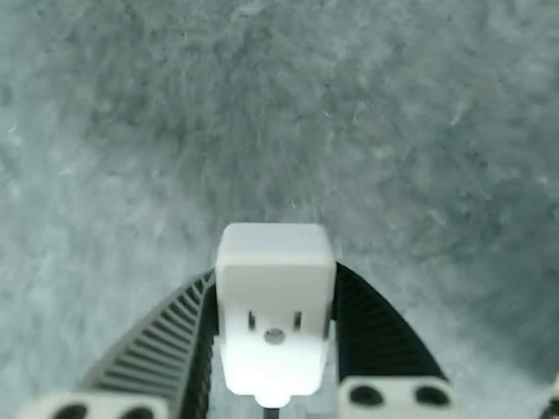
Now find how far the white outlet socket at pixel (275, 319) is from point (433, 310). (Unit: millimetres) Reply in plain English.
It comes to 106 millimeters.
Which of the white outlet socket at pixel (275, 319) or point (344, 382) is the shorter distance from the camera? Reply in plain English.
The closer one is point (344, 382).
What depth would a depth sensor at the camera report for point (433, 310) (millimetres)? Reply in plain English.
The camera is 187 millimeters from point (433, 310).
Who is nearer to the camera, point (380, 380) or point (117, 307)? Reply in plain English.
Point (380, 380) is closer.
in the picture how much farther away point (420, 213) is than point (311, 251)
(Unit: millimetres) Reply in plain English.
Approximately 64 millimeters.
what depth is point (255, 237) at
(Unit: millimetres) Reply in plain English.
The camera is 113 millimeters from point (255, 237).
